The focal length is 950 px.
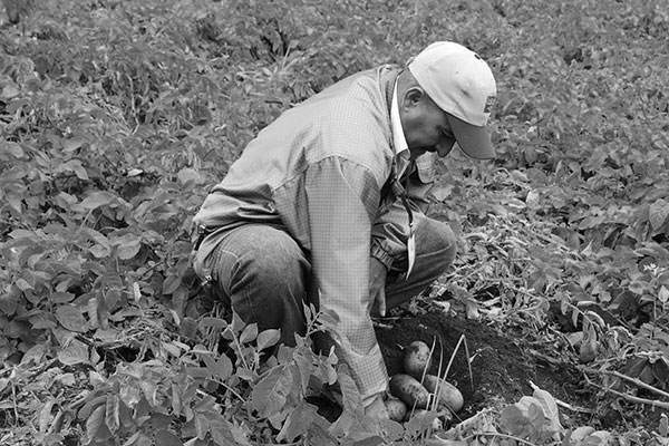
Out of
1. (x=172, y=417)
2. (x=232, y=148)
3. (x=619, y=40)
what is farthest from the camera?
(x=619, y=40)

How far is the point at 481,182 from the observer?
13.6ft

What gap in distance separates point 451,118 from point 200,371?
93cm

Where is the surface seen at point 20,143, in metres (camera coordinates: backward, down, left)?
(-3.51, -0.30, 1.16)

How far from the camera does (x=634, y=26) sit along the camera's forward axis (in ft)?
20.3

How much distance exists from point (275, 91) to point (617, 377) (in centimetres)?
220

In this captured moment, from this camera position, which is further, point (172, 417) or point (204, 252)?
point (204, 252)

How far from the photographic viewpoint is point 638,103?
4.83m

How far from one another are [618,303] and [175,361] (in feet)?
5.18

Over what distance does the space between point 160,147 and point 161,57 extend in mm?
801

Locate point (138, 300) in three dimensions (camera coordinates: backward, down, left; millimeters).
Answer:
(-2914, 239, 603)

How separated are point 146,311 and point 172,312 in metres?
0.11

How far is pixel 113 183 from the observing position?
3.57m

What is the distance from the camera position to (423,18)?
5.77 meters

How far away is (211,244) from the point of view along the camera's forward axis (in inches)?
104

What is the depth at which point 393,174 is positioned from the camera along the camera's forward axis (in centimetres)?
257

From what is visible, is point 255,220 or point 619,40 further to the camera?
point 619,40

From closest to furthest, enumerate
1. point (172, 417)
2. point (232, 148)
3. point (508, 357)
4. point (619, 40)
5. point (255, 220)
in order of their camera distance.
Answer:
1. point (172, 417)
2. point (255, 220)
3. point (508, 357)
4. point (232, 148)
5. point (619, 40)

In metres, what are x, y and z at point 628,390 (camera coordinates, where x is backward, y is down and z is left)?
(-2.95, 0.52, -0.92)

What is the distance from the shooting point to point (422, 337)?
318 cm

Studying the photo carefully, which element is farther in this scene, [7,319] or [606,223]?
[606,223]

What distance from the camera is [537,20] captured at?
19.9 ft

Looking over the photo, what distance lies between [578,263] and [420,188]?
801 millimetres
